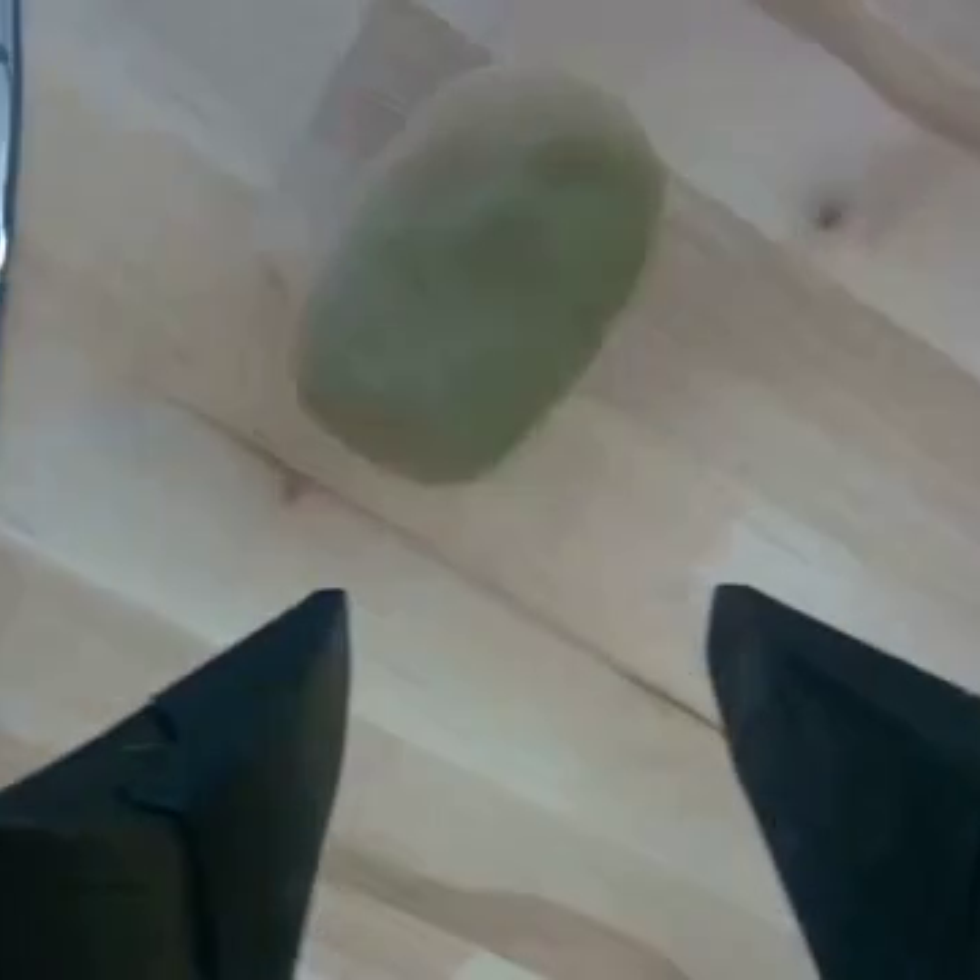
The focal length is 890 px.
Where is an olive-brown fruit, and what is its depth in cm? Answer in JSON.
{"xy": [477, 273], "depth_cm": 15.2}
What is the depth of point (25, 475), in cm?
18.4
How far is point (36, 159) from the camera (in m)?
0.165
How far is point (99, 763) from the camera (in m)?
0.066
